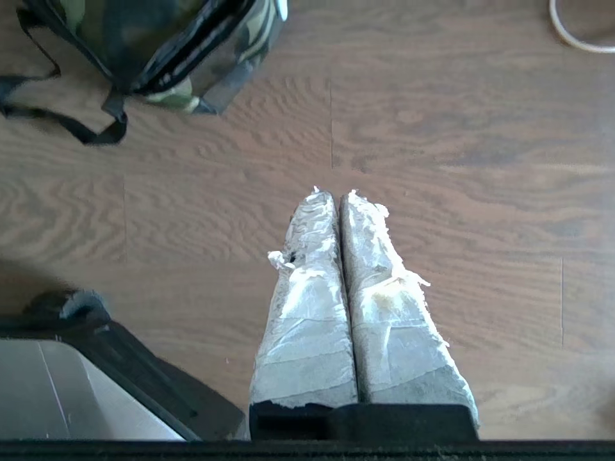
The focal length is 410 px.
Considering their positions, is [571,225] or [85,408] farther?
[571,225]

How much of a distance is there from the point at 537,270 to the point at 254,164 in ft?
1.379

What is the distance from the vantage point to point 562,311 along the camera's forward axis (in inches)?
22.59

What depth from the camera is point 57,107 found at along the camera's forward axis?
59.6cm

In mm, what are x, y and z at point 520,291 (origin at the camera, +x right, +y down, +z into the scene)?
(295, 85, 575)

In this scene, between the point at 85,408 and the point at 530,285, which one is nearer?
the point at 85,408

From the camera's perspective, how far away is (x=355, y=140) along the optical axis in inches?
22.92

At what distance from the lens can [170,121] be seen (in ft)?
1.940

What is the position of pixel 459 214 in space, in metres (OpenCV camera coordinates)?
(0.211, -0.022, 0.578)

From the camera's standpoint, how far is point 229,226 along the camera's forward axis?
59.1 centimetres

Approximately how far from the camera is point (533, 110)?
1.874ft

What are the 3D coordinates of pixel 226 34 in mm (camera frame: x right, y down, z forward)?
(-85, -206, 432)

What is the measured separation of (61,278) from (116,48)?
35.1cm

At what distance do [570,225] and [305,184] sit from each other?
1.214 ft

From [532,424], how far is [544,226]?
11.02 inches

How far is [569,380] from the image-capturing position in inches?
22.82

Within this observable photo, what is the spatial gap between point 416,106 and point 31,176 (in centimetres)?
56.7

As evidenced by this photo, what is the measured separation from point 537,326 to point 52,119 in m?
0.753

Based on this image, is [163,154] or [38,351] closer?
[38,351]

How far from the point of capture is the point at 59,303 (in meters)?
0.490

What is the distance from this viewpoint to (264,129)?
58.7cm
